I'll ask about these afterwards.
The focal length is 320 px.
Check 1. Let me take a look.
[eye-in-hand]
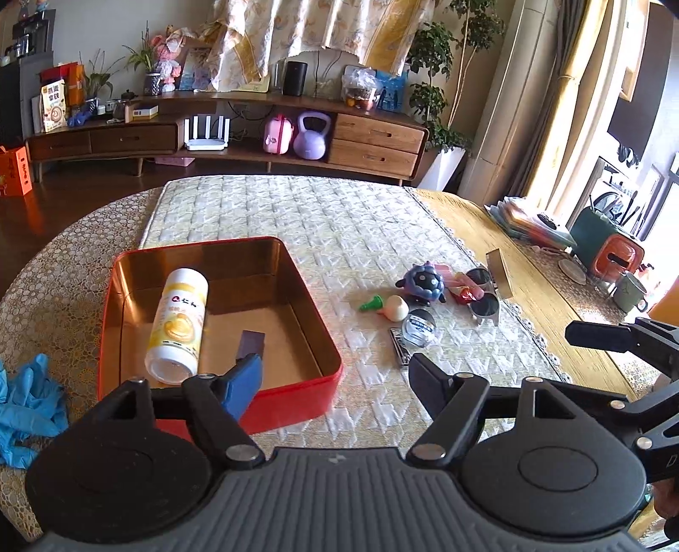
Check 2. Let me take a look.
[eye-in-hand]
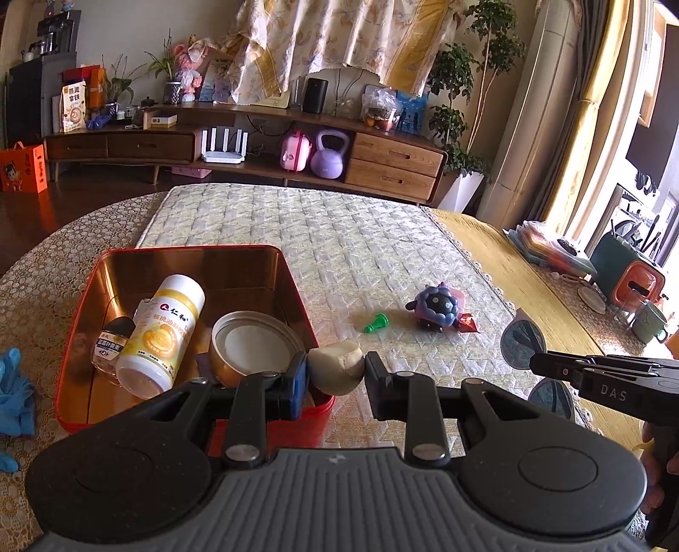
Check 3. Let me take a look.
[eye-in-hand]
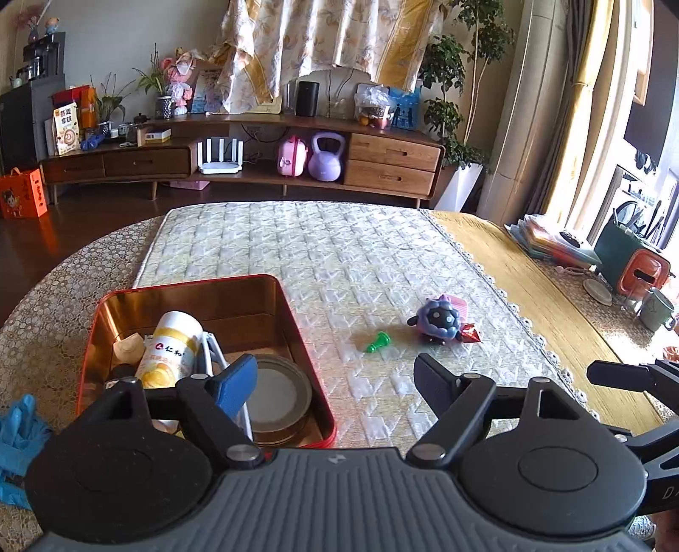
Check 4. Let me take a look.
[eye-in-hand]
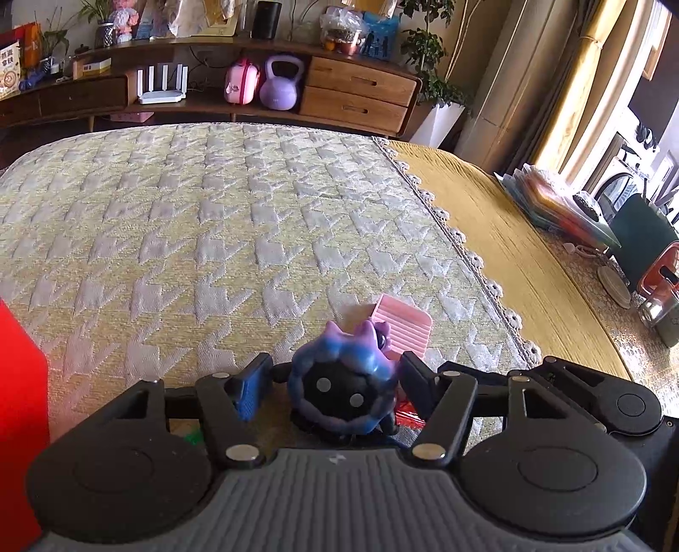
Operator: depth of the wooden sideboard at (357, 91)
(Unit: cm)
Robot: 124.6 cm
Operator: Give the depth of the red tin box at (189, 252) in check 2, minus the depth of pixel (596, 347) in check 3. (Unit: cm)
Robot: -9.6 cm
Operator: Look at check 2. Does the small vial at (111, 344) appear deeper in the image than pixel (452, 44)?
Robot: no
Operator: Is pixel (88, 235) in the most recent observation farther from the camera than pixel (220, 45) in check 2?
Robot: no
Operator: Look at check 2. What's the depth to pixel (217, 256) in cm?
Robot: 29.0 cm
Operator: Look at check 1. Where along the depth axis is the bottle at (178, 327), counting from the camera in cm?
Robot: 23.3 cm
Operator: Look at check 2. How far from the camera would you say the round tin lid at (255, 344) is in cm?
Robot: 23.5 cm
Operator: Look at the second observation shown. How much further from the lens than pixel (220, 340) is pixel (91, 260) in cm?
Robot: 9.4 cm
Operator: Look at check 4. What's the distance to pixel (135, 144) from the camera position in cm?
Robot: 27.9 cm
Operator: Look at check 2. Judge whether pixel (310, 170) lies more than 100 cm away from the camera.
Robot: yes
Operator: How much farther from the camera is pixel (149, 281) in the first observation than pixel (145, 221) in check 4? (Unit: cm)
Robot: 8.2 cm
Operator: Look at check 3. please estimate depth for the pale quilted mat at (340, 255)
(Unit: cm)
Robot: 47.1 cm
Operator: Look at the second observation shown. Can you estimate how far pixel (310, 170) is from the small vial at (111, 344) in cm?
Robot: 159.6 cm
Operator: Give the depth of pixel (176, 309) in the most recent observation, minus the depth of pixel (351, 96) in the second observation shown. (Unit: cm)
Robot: -149.7 cm
